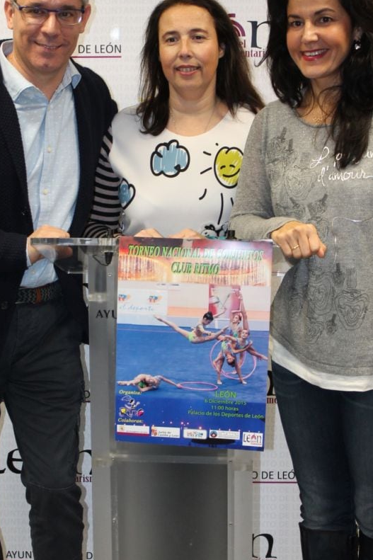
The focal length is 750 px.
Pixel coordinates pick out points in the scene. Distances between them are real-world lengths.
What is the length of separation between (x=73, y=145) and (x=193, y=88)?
0.35 meters

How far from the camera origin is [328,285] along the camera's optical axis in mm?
1573

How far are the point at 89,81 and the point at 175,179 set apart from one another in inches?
17.7

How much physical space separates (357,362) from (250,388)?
289mm

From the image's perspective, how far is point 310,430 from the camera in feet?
5.51

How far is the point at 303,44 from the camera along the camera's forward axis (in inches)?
62.7

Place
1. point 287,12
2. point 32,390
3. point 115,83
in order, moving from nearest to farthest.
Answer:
point 287,12, point 32,390, point 115,83

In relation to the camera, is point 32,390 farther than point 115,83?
No

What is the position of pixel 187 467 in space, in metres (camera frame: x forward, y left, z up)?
(1.57, 0.00, -0.39)

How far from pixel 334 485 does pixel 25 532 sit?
127 cm

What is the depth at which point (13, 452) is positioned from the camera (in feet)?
8.31

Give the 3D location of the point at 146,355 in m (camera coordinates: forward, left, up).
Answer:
(1.42, 0.08, -0.14)

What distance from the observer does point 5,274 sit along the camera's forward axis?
1823 mm

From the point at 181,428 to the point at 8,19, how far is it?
1.10m

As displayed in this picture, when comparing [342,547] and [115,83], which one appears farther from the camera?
[115,83]

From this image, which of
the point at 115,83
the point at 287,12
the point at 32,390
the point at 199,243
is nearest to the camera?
the point at 199,243

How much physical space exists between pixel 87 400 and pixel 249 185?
1144 mm

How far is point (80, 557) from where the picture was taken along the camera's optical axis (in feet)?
6.71

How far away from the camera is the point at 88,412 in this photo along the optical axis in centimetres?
251

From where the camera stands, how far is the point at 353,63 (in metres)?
1.60

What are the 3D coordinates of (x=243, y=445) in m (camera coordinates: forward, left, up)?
(1.41, -0.11, -0.31)

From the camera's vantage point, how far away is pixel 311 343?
160 cm
